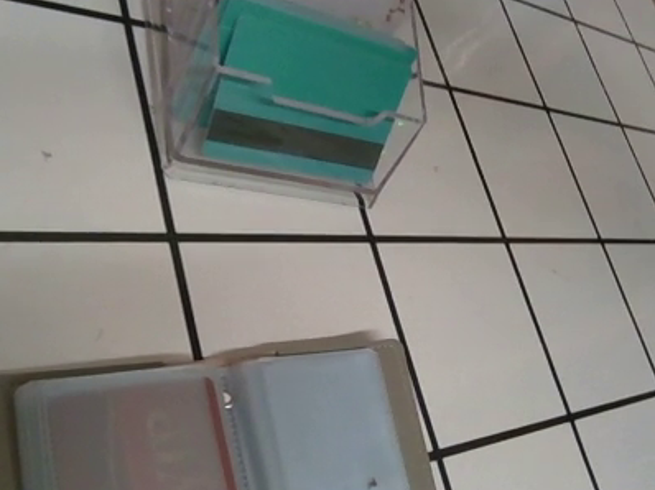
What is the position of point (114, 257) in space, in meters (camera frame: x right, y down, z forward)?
(-0.074, 0.004, 0.223)

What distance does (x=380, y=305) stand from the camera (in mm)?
288

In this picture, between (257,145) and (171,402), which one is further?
(257,145)

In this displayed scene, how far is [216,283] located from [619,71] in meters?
0.463

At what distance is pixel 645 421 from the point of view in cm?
37.1

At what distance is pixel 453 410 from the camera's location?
0.287 m

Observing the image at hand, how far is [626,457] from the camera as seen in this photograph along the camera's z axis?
345mm

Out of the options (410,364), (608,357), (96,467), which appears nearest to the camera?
(96,467)

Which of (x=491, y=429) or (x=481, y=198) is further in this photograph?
(x=481, y=198)

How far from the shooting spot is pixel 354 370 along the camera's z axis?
0.251 m

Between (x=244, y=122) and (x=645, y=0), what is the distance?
595 mm

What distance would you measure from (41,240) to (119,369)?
50 mm

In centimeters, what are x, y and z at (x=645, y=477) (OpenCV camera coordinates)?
(17.2, 12.6, 34.8)

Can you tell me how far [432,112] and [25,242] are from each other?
9.53 inches

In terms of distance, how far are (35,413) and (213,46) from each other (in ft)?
0.446

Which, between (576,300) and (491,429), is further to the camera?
(576,300)

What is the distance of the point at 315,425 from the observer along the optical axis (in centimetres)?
22.9

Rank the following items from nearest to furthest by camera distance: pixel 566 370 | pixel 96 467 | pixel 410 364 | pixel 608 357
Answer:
pixel 96 467 < pixel 410 364 < pixel 566 370 < pixel 608 357

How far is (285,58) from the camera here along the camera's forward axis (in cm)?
24.9

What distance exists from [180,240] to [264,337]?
0.048 m

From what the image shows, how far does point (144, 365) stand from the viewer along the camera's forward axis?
0.212m

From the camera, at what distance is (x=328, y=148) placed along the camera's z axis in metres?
0.280

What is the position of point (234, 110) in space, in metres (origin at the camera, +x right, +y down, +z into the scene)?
(-0.035, -0.050, 0.248)
